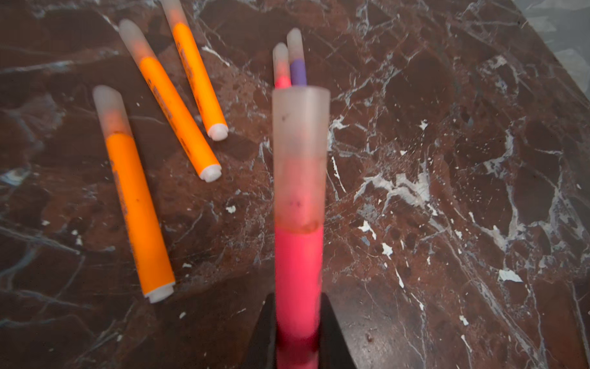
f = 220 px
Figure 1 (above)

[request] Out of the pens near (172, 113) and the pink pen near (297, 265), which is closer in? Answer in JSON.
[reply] {"answer": "pink pen"}
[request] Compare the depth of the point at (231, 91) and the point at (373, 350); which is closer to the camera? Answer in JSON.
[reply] {"answer": "point at (373, 350)"}
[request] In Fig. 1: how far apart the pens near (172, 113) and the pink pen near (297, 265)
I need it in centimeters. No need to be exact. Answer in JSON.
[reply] {"answer_cm": 14}
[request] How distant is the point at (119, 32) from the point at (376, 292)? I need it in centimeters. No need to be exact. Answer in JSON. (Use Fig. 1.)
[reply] {"answer_cm": 28}
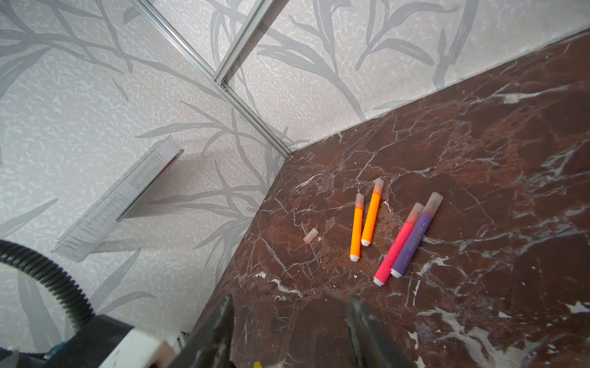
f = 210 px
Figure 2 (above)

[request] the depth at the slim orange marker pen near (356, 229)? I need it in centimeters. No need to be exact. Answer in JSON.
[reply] {"answer_cm": 38}
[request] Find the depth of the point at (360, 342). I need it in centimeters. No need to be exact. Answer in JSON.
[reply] {"answer_cm": 8}
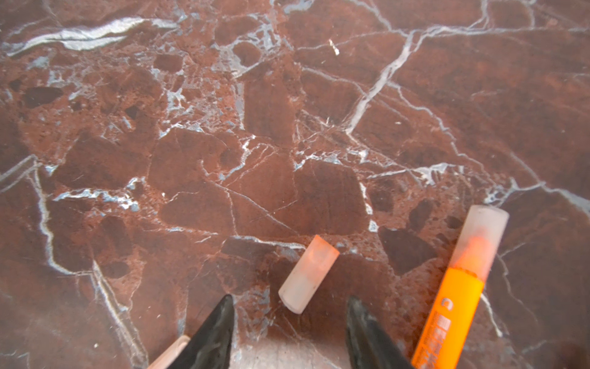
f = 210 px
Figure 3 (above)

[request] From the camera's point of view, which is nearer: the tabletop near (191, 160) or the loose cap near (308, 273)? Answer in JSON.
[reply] {"answer": "loose cap"}
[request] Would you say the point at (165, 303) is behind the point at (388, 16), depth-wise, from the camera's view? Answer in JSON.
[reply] {"answer": false}
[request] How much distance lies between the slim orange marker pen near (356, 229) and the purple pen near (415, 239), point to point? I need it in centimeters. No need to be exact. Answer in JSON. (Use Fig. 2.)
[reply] {"answer_cm": 10}
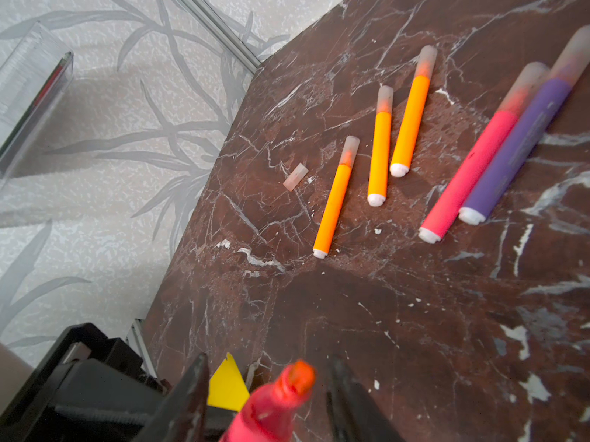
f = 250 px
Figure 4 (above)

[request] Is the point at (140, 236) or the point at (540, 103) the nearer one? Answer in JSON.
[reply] {"answer": "point at (540, 103)"}
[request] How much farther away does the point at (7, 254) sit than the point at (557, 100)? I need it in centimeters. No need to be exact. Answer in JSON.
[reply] {"answer_cm": 24}
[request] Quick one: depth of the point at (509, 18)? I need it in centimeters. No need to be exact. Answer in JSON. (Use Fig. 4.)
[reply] {"answer_cm": 24}
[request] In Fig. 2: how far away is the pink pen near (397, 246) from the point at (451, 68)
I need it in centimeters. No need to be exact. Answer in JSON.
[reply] {"answer_cm": 41}
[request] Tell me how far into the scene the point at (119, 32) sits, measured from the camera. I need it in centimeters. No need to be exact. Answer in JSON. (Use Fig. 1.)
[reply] {"answer_cm": 18}
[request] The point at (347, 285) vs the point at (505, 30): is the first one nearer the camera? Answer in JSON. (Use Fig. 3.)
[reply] {"answer": true}
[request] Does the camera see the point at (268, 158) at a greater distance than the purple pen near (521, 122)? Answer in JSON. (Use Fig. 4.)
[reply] {"answer": true}
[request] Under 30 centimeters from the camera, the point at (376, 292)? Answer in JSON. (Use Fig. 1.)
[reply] {"answer": true}
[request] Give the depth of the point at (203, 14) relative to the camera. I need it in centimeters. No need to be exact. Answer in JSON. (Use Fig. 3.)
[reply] {"answer_cm": 15}
